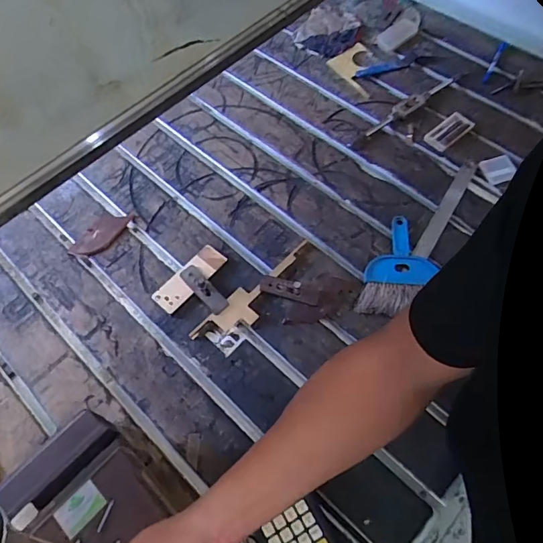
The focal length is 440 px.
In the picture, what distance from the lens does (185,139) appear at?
2.907 ft

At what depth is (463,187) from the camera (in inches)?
31.84

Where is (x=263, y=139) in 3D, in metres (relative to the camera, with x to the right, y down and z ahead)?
(-0.017, -0.263, 0.875)

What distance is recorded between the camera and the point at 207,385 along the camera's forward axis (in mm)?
658

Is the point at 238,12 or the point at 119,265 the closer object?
the point at 238,12

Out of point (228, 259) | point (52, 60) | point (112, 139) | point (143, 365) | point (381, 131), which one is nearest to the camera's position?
point (52, 60)

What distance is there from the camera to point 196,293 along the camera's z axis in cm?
71.0

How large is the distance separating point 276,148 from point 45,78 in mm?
530

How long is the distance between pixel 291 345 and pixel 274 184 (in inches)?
12.34

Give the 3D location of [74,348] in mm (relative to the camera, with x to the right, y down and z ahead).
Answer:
(-311, 121, 691)

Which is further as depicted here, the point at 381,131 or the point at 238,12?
the point at 381,131

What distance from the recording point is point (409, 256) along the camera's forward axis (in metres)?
0.73

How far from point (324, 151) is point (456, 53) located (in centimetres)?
42.8

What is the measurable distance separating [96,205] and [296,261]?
0.39 metres

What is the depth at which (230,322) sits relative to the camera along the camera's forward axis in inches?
27.38

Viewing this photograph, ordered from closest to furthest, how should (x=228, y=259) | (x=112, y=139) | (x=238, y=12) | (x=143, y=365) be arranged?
(x=112, y=139)
(x=238, y=12)
(x=143, y=365)
(x=228, y=259)

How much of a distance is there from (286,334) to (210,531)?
355 mm

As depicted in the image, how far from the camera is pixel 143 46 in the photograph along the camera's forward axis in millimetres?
435

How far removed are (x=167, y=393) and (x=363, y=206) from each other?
46.0 centimetres

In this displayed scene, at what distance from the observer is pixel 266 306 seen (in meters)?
0.71

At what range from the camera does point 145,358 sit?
0.68 m

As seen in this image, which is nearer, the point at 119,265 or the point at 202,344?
the point at 202,344

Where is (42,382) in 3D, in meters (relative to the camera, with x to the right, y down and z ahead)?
(-0.347, 0.168, 0.665)
